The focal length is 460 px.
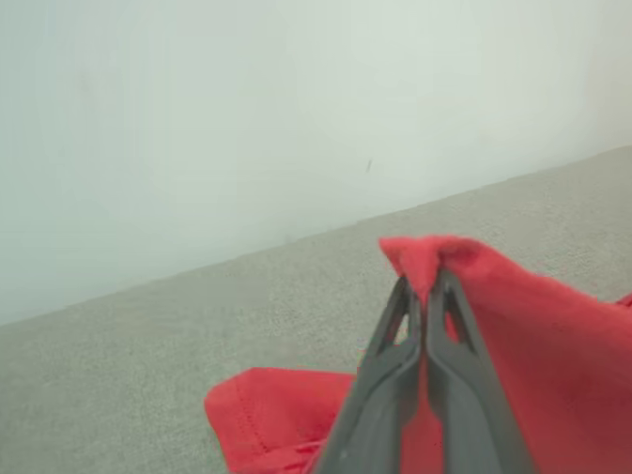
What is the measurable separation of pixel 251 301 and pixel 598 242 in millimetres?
284

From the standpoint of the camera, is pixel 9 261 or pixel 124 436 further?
pixel 9 261

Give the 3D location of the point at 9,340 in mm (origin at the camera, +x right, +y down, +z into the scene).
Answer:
(-217, 75, 368)

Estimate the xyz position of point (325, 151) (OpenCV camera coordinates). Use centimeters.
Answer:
(1.4, -10.3, 57.2)

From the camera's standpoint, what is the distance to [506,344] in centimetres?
12.7

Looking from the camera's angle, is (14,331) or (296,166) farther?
(296,166)

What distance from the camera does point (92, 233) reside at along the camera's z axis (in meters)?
0.529

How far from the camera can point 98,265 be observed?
1.776 ft

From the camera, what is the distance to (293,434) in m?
0.211

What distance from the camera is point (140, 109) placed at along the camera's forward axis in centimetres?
50.0

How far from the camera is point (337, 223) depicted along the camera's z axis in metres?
0.611

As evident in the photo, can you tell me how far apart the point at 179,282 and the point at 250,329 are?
0.113m

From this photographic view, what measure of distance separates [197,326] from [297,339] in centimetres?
7.7

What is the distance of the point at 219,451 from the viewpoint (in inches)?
9.16

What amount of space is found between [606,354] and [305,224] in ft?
1.602

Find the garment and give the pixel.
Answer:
(614,357)

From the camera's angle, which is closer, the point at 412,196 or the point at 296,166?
the point at 296,166

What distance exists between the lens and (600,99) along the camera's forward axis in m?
0.675
